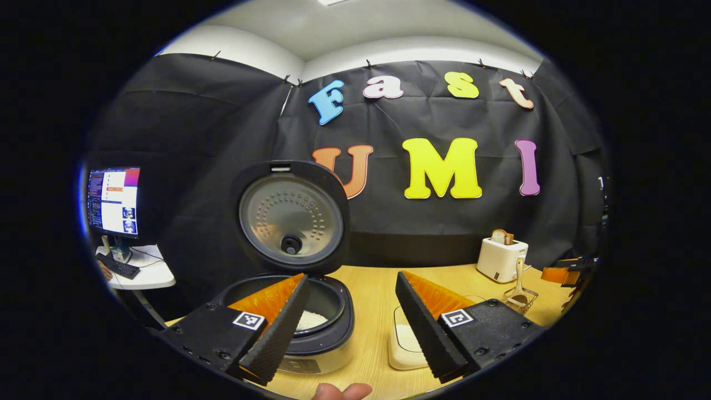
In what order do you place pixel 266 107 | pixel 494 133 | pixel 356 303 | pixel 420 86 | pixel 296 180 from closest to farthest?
pixel 296 180 < pixel 356 303 < pixel 494 133 < pixel 420 86 < pixel 266 107

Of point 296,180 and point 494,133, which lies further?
point 494,133

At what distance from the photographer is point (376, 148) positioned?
2.493 ft

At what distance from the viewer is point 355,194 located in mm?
779

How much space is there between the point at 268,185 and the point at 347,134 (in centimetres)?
67.1

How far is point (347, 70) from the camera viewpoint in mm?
850

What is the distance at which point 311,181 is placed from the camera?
0.26m

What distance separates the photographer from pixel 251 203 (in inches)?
11.19

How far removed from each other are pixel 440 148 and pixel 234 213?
0.74 meters

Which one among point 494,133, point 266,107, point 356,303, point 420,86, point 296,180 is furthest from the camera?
point 266,107

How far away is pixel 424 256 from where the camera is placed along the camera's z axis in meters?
0.68

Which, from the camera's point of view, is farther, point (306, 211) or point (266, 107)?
point (266, 107)

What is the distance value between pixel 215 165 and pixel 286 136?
1.559 feet

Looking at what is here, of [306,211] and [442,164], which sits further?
[442,164]

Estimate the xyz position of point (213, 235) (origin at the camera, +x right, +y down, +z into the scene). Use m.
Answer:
(-0.700, 0.191, 0.655)

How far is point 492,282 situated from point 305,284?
2.109ft

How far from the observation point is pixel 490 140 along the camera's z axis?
1.816 ft

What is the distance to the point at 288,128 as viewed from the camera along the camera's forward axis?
0.96m

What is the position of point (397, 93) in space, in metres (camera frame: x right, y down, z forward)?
(0.222, -0.628, 0.721)

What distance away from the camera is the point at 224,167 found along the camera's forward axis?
2.307 feet

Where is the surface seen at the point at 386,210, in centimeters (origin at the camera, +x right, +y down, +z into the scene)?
(13.5, 4.1, 72.2)

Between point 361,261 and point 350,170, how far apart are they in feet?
1.55

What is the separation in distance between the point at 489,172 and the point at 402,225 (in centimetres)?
45.8
